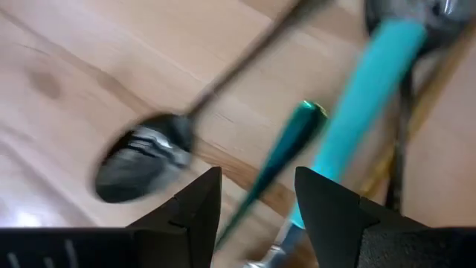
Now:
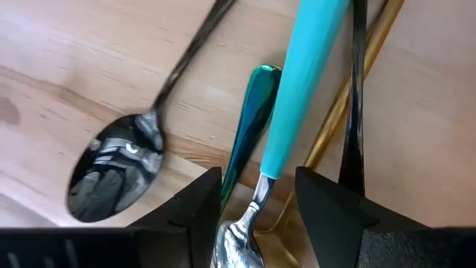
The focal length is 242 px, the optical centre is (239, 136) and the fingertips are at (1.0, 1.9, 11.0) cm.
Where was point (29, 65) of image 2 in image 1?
[82, 50]
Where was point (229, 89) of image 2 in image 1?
[265, 113]
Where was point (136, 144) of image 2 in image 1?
[168, 139]
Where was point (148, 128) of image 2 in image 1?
[181, 128]
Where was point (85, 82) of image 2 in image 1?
[131, 76]
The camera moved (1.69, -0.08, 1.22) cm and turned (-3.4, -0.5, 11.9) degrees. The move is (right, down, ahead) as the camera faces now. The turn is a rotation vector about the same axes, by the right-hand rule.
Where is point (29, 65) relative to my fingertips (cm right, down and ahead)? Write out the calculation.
Same point in image 1: (82, 50)
Lens distortion: small
With the camera's turn undone = (82, 50) rotated by (3.4, 0.5, -11.9) degrees = (66, 69)
Shift in x = 66 - 29 = 37 px
Pixels from centre = 66 - 239 = -173 px
Depth = (focal length × move right - pixels from centre × move ahead) / shift = (242 × 1.69 - (-173) × 1.22) / 37 = (408.98 - (-211.06)) / 37 = 620.04 / 37 = 16.8 cm
Right of the camera ≈ -14.8 cm
Down from the camera ≈ -4.9 cm
Offset = (right, down, depth) - fingertips = (-14.8, -4.9, 16.8) - (1.0, 1.9, 11.0) = (-15.8, -6.8, 5.8) cm
Between the fingers? no
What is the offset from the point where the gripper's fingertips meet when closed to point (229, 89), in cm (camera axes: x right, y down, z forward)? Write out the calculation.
Same point in image 1: (265, 113)
Lens distortion: small
With the camera's turn undone = (265, 113) rotated by (3.4, 0.5, -11.9) degrees = (260, 93)
Shift in x = 260 - 229 = 31 px
Pixels from centre = 260 - 239 = 21 px
Depth = (focal length × move right - pixels from centre × move ahead) / shift = (242 × 1.69 - 21 × 1.22) / 31 = (408.98 - 25.62) / 31 = 383.36 / 31 = 12.4 cm
Right of the camera = (x - centre x) × depth / focal length = (229 - 239) × 12.4 / 242 = -0.5 cm
Down from the camera = (y - centre y) × depth / focal length = (89 - 136) × 12.4 / 242 = -2.4 cm
Offset = (right, down, depth) - fingertips = (-0.5, -2.4, 12.4) - (1.0, 1.9, 11.0) = (-1.5, -4.3, 1.4) cm
Between the fingers? no
